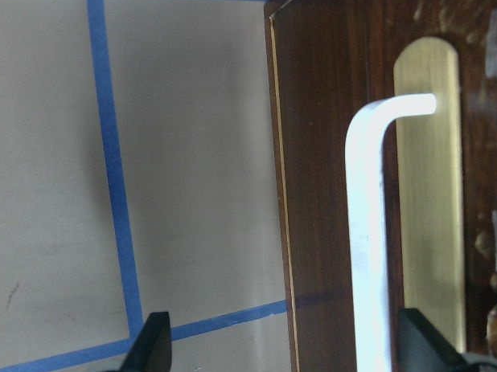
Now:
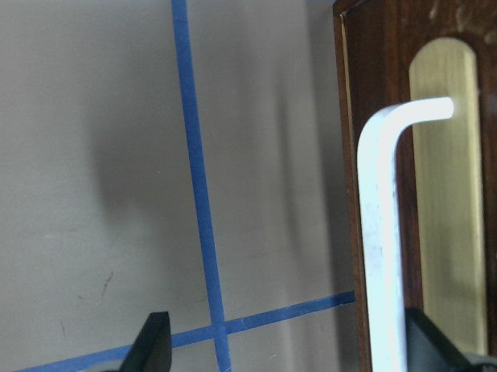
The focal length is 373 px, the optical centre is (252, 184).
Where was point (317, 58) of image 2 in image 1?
[246, 61]
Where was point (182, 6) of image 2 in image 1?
[98, 4]
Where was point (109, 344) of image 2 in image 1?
[15, 359]
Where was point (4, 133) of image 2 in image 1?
out of view
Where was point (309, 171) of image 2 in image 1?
[237, 177]
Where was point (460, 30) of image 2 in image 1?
moved
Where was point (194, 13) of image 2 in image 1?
[111, 10]
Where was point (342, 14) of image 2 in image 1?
[271, 17]
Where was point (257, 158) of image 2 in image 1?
[181, 163]
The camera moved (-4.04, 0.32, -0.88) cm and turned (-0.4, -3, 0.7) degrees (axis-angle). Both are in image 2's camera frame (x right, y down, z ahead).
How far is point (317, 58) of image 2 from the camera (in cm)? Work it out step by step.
Match in image 1: (246, 61)
Lens distortion: small
Corrected for the turn = (246, 61) rotated by (0.4, 3, -0.7) degrees = (264, 58)
Disparity in x = 264 - 317 = -53 px
Pixels from centre = 264 - 252 = 12 px
Depth = (focal length * move right - pixels from centre * move ahead) / disparity = (373 * (-4.04) - 12 * (-0.88)) / (-53) = (-1506.92 - (-10.56)) / (-53) = -1496.36 / (-53) = 28.2 cm
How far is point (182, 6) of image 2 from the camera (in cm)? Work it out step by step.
Match in image 1: (98, 4)
Lens distortion: small
Corrected for the turn = (98, 4) rotated by (0.4, 3, -0.7) degrees = (118, 6)
Disparity in x = 118 - 182 = -64 px
Pixels from centre = 118 - 252 = -134 px
Depth = (focal length * move right - pixels from centre * move ahead) / disparity = (373 * (-4.04) - (-134) * (-0.88)) / (-64) = (-1506.92 - 117.92) / (-64) = -1624.84 / (-64) = 25.4 cm
